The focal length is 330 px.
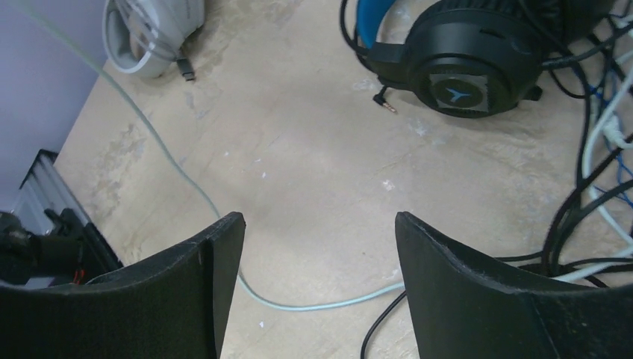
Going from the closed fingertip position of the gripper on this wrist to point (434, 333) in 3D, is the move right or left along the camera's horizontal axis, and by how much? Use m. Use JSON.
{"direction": "right", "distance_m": 0.037}

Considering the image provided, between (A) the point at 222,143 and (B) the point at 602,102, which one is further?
(A) the point at 222,143

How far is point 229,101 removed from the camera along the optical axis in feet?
1.438

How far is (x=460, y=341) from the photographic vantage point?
8.2 cm

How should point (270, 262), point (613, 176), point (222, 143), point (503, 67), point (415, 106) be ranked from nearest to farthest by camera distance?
point (503, 67)
point (613, 176)
point (415, 106)
point (270, 262)
point (222, 143)

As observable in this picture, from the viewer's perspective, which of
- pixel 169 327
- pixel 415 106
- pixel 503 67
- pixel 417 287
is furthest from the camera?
pixel 415 106

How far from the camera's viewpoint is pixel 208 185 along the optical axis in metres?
0.426

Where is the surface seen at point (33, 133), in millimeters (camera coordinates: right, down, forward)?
(-575, -102, 636)

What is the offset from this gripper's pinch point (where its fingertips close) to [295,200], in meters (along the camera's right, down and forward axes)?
(-0.029, 0.001, 0.208)

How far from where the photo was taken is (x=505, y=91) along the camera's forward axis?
223mm

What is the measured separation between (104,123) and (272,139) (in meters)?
0.389

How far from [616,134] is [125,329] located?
31.2cm

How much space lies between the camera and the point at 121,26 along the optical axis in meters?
0.536

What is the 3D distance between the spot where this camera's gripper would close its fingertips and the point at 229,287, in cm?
4.9

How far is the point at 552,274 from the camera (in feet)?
0.782

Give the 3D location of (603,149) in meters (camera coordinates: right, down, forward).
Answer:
(0.211, -0.027, 0.240)

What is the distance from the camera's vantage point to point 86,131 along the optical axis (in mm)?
603

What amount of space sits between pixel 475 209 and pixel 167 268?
254mm

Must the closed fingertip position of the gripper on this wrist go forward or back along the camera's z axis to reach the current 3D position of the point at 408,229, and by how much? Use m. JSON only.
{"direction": "back", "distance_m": 0.019}

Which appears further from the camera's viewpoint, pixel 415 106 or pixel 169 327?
pixel 415 106

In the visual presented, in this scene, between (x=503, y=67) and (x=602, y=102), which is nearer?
(x=503, y=67)

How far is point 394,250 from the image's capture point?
298 millimetres

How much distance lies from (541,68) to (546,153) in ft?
0.246

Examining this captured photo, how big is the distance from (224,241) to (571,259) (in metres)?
0.251

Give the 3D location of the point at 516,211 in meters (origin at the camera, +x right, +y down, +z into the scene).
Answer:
(0.156, 0.021, 0.259)

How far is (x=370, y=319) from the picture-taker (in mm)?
295

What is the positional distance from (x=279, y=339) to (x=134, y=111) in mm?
436
